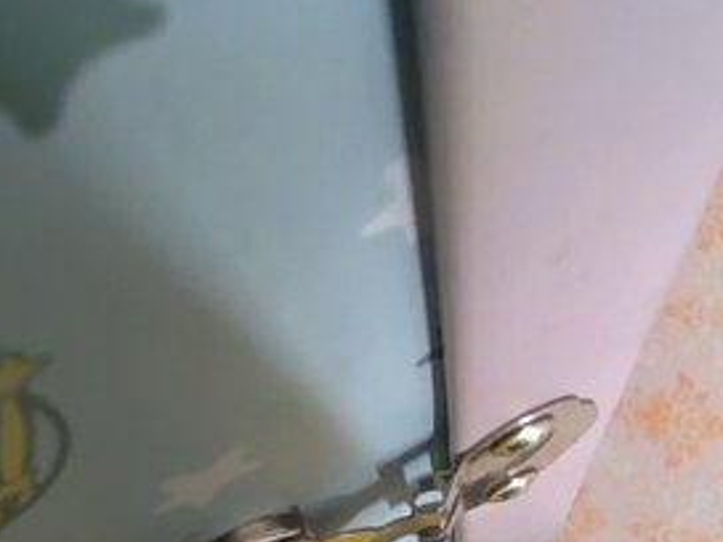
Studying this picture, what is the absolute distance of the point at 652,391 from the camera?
2.174 ft

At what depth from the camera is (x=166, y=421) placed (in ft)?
0.20

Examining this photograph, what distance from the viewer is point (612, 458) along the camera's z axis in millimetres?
651

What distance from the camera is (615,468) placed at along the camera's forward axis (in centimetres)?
64.9

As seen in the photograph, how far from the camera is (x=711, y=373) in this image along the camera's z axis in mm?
662
